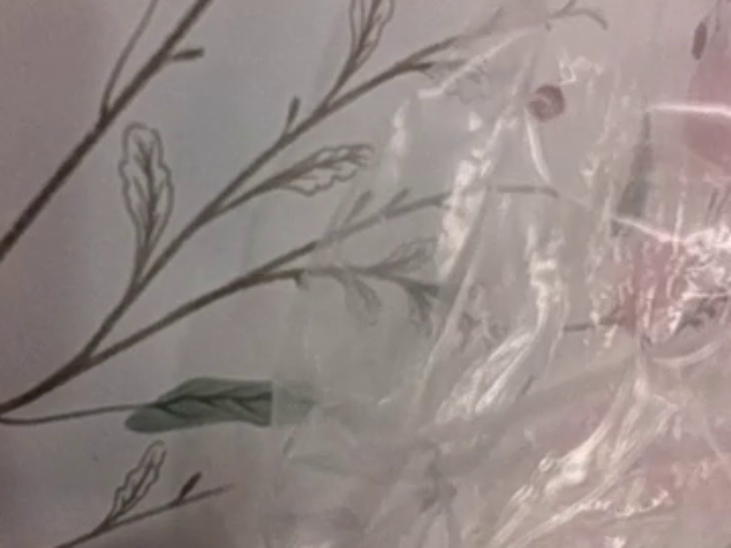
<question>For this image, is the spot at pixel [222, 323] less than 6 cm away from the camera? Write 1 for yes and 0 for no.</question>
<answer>0</answer>
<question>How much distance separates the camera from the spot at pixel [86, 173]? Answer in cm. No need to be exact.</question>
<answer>7 cm</answer>
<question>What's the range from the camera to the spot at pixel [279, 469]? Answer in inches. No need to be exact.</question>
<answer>4 in</answer>
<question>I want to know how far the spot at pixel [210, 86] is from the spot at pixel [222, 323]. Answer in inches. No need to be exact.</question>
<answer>1 in</answer>
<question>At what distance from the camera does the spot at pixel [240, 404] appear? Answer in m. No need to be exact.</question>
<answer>0.09 m</answer>
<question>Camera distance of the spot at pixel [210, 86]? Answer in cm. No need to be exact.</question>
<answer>7 cm</answer>
